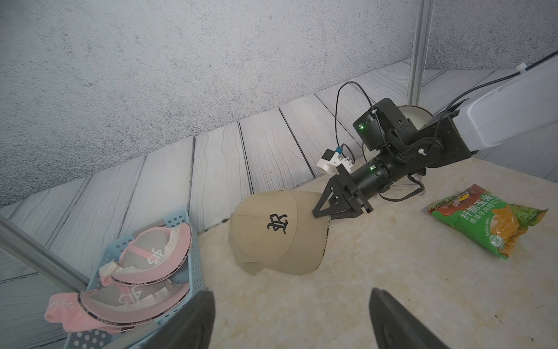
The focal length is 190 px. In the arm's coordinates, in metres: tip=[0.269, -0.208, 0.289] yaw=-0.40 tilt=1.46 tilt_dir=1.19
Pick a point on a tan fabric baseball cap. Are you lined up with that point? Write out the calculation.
Tan fabric baseball cap: pixel (271, 232)
Where the gripper would land if it went straight down: below the image
Error right in the image ≈ -0.064 m
Error up in the image ≈ 0.230 m
Image right, in the arm's axes = (cos(yaw), sin(yaw)) = (cos(-0.40), sin(-0.40)) = (0.921, -0.389)
Image up, in the arm's axes = (-sin(yaw), cos(yaw)) = (0.389, 0.921)
Move = error right · image right + error up · image up = -0.064 · (0.921, -0.389) + 0.230 · (0.389, 0.921) = (0.031, 0.237) m
New position = tip + move = (0.269, -0.208) + (0.031, 0.237) = (0.300, 0.029) m
Distance to move = √(0.031² + 0.237²) = 0.239 m
Lined up (within 0.02 m)? 0.239 ≥ 0.02, so no
